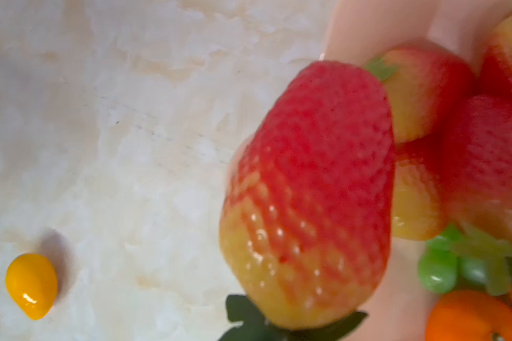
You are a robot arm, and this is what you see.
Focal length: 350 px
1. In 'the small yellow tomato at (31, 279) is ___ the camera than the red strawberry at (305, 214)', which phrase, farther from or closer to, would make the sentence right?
Farther from.
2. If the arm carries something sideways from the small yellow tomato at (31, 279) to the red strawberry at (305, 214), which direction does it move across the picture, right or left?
Right.
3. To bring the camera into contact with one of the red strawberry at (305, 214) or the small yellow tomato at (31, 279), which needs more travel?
The small yellow tomato.
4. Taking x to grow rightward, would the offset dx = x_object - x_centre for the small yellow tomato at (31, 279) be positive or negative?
Negative.
